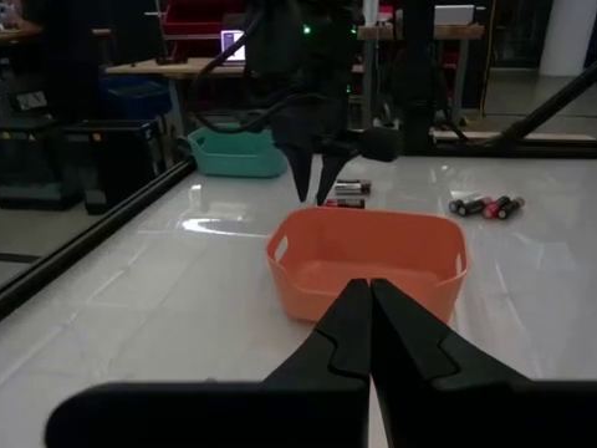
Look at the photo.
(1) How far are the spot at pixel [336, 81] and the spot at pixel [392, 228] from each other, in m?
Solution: Looks like 0.152 m.
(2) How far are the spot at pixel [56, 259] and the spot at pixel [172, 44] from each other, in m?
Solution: Looks like 3.655 m.
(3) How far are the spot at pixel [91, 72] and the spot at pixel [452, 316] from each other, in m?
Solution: Looks like 3.417 m.
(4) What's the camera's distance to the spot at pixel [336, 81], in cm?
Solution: The camera is 38.5 cm from the spot at pixel [336, 81].
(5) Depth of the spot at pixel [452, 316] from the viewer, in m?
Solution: I'd say 0.315 m.
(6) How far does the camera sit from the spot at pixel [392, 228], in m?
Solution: I'd estimate 0.353 m.
